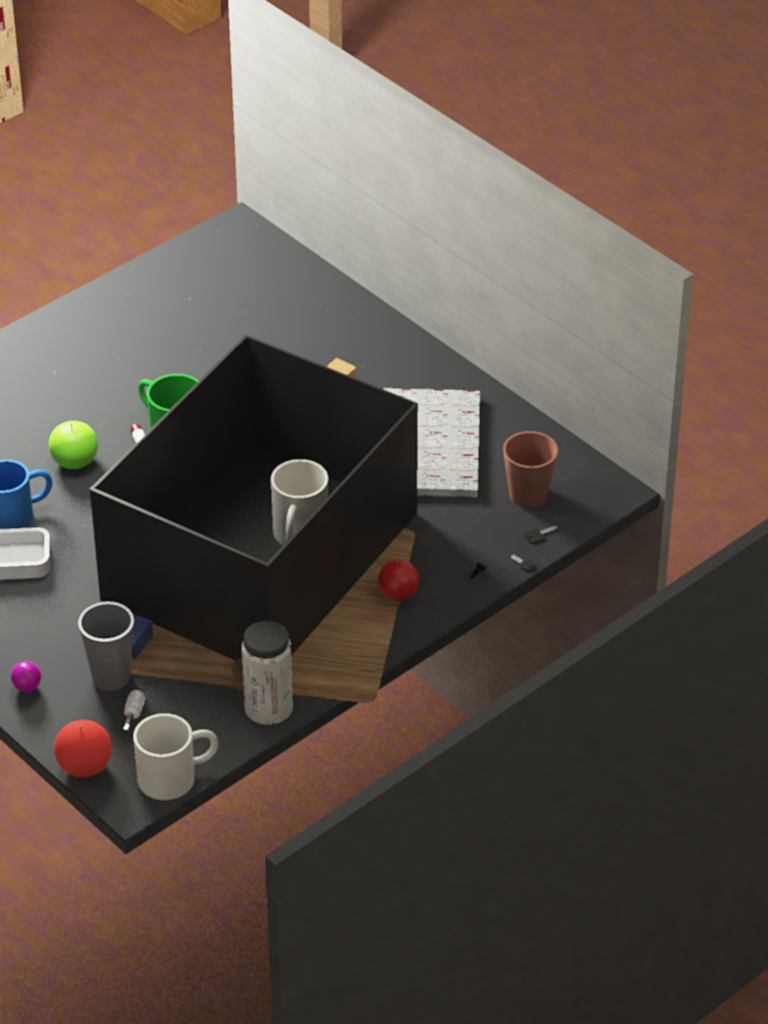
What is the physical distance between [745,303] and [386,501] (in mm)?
1970

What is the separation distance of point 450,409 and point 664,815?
742 millimetres

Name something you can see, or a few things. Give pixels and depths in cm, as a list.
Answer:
- screwdriver (133, 708): 413.5 cm
- cup (529, 467): 439.5 cm

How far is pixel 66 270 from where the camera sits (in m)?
6.196

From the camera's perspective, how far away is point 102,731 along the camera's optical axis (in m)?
4.048

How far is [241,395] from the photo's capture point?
4.473 metres

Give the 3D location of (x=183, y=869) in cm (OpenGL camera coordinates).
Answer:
(-33.9, -60.4, -500.5)

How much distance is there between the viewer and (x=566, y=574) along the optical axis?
4795mm

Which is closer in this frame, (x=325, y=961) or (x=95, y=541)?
(x=325, y=961)

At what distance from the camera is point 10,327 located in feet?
15.686

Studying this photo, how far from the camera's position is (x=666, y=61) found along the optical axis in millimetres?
6754

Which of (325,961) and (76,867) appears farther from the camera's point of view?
(76,867)

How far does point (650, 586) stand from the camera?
4626mm

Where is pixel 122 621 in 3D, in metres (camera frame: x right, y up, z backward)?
(-0.368, -0.154, -4.167)

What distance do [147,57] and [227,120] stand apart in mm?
313

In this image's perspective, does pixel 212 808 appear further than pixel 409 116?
Yes

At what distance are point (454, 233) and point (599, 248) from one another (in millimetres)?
341

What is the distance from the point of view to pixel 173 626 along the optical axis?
4.262 meters
